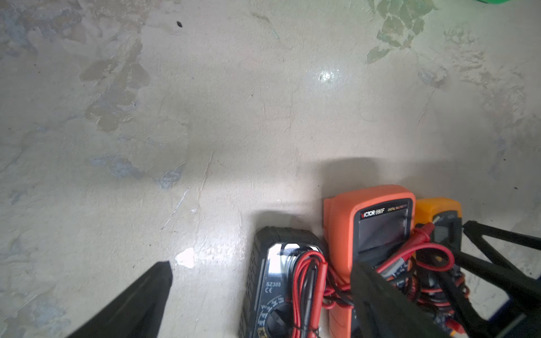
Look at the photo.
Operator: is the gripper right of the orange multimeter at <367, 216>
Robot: No.
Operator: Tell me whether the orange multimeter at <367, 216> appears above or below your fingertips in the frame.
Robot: Above.
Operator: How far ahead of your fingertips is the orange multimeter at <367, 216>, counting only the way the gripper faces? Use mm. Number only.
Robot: 61
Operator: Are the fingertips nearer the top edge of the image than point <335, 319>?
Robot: Yes.
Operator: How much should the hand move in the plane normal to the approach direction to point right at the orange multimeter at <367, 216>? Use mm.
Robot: 87 right, then 20 down
